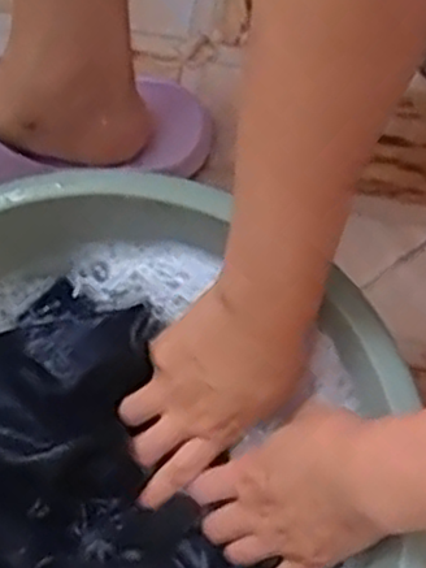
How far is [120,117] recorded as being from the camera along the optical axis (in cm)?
58.5

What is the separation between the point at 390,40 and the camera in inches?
14.12

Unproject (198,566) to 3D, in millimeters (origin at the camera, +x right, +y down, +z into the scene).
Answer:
(-9, 158, 485)

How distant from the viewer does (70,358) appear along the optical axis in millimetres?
512

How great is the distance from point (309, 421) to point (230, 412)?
0.049 metres

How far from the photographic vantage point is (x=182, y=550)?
1.611 ft

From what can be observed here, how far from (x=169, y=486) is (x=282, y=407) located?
0.266 feet

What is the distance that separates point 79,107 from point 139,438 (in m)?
0.213

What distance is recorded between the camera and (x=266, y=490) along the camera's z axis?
0.472 meters

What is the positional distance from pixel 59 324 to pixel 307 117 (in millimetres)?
220

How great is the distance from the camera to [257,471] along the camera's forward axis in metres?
0.481

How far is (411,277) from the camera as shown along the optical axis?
627 millimetres

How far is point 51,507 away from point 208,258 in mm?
172

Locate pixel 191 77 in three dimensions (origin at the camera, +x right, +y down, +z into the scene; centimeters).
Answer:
(-1.7, -15.5, 66.5)

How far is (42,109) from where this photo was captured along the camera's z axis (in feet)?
1.825

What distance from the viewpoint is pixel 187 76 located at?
66.4 cm

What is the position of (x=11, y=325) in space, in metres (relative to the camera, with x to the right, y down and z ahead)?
(-0.126, 0.026, 0.537)
